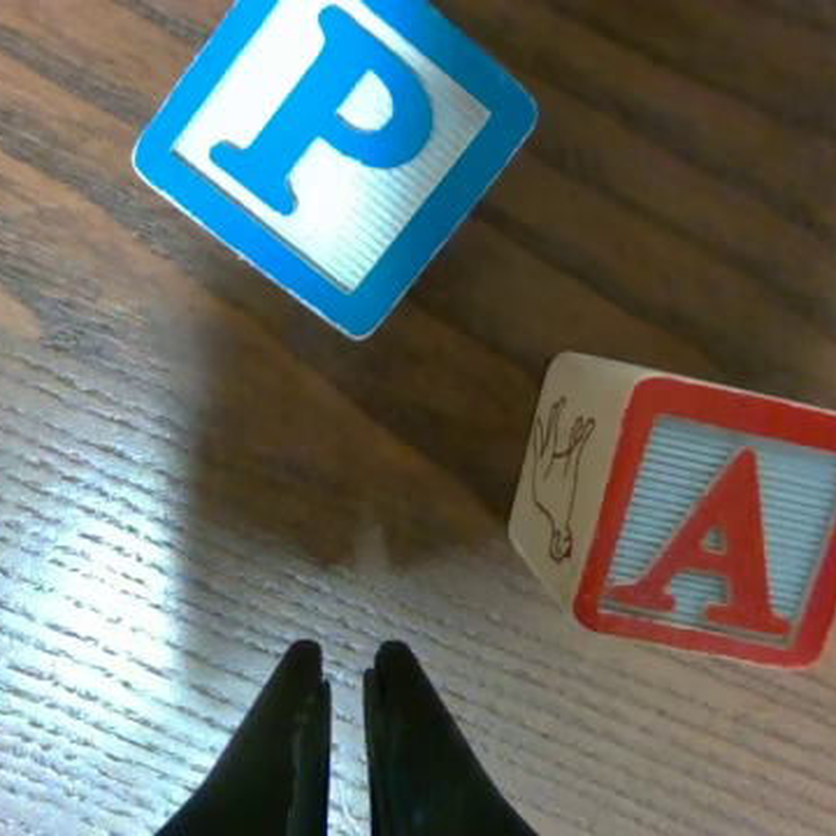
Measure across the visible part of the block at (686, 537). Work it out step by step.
Real size ≈ 2.8 cm
Edges: (663, 641), (720, 387)
Apparent size = √((720 − 663)² + (641 − 387)²) = 260 px
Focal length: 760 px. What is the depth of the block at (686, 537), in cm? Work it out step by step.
Depth = focal length × real size ÷ apparent size = 760 × 2.8 ÷ 260 = 8.2 cm
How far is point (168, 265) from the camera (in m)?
0.105
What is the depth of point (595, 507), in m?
0.081
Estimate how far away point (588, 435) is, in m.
0.086
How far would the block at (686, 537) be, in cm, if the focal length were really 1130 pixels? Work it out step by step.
Depth = focal length × real size ÷ apparent size = 1130 × 2.8 ÷ 260 = 12.2 cm
